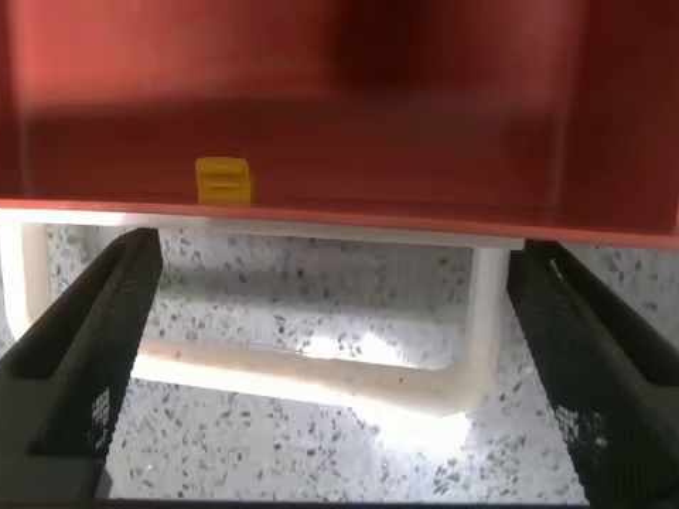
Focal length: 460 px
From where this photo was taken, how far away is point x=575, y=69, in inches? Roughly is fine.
5 in.
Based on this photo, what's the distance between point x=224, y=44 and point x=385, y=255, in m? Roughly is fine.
0.09 m.
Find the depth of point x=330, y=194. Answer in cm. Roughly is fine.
15 cm.
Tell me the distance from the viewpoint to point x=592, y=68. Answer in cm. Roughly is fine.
13 cm.
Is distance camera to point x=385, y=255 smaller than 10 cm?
No.
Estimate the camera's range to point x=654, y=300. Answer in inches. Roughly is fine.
6 in.
